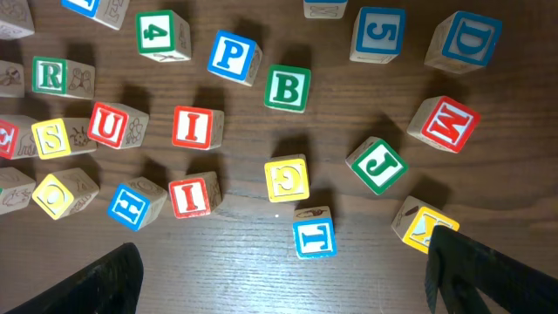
the yellow-faced cube located at (285, 168) how wide
In centimeters, please. Round it.
Answer:
3
With the gripper opened to 1.9 cm, will the green-edged cube located at (288, 88) fit between the fingers?
Answer:
No
Could you work out the distance between the yellow-faced cube located at (285, 168) and the green-edged cube located at (288, 88)? In centimeters, please. Round it.
Answer:
6
